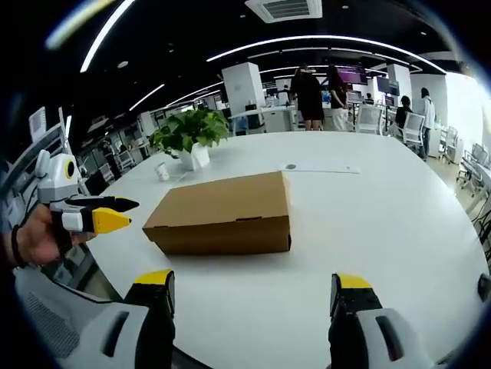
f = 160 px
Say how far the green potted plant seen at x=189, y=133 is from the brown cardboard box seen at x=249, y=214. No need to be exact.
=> 56 cm
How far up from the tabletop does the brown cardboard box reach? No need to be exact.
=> 9 cm
